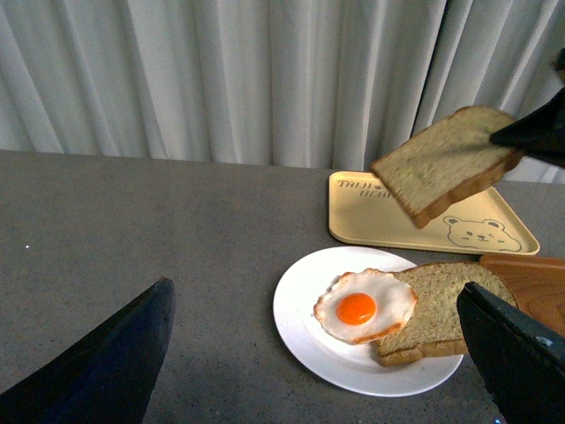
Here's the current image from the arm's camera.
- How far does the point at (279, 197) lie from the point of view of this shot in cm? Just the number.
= 64.7
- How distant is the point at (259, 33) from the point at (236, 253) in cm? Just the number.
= 39.7
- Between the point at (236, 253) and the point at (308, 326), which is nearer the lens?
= point at (308, 326)
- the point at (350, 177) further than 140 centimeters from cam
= No.
